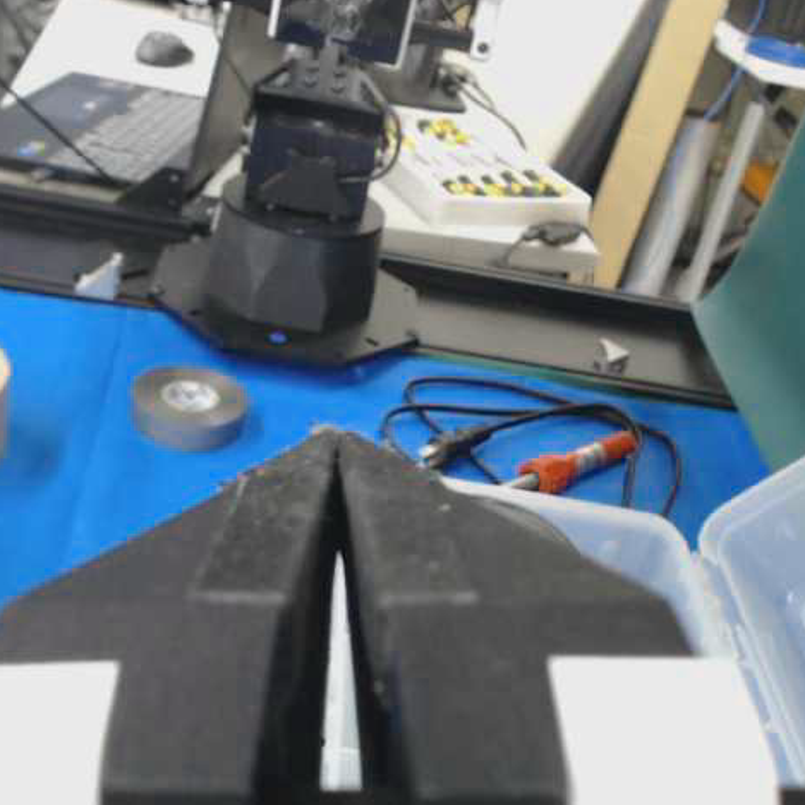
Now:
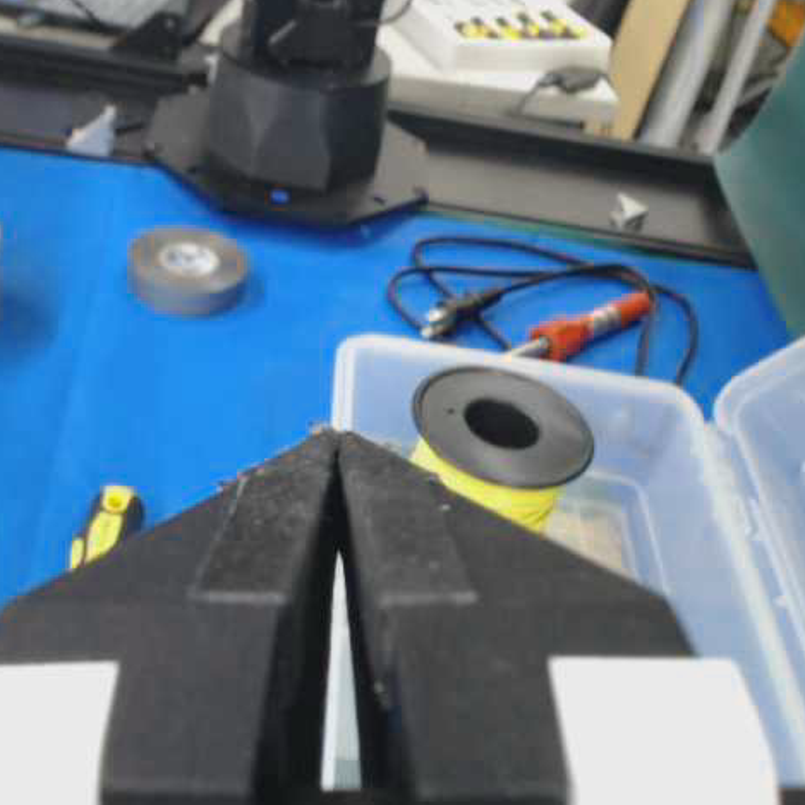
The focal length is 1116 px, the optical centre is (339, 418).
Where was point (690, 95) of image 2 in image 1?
[669, 250]
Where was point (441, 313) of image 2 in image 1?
[434, 448]
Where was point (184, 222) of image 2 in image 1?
[186, 361]
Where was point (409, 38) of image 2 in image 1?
[398, 193]
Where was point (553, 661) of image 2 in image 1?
on the gripper
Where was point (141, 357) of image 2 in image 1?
[142, 489]
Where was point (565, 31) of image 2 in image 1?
[547, 189]
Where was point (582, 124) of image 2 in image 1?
[566, 274]
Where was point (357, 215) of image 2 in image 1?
[352, 356]
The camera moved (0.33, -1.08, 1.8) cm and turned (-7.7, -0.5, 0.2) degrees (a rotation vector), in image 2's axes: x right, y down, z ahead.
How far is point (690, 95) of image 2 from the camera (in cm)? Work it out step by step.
Same point in image 1: (669, 250)
Lens distortion: small
With the camera's turn undone = (669, 250) rotated by (7.7, 0.5, -0.2) degrees = (689, 91)
Disparity in y = 91 − 95 = -4 px, too small to triangulate
Depth ≈ 233.5 cm
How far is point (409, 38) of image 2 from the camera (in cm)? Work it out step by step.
Same point in image 1: (398, 193)
Lens distortion: small
With the camera's turn undone = (398, 193) rotated by (7.7, 0.5, -0.2) degrees = (409, 31)
Disparity in y = 31 − 38 = -7 px, too small to triangulate
Depth ≈ 110.9 cm
